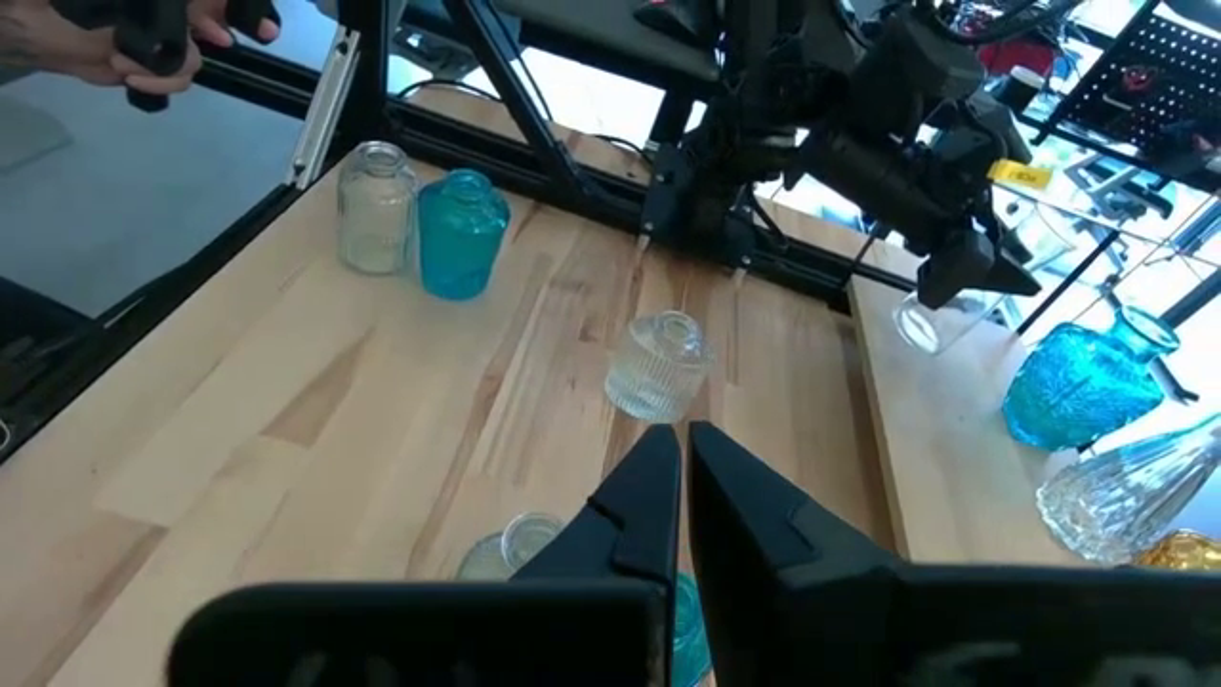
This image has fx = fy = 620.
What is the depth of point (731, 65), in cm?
56.1
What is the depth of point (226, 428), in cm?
37.6
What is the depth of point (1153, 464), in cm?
41.6
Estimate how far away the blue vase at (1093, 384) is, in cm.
47.0
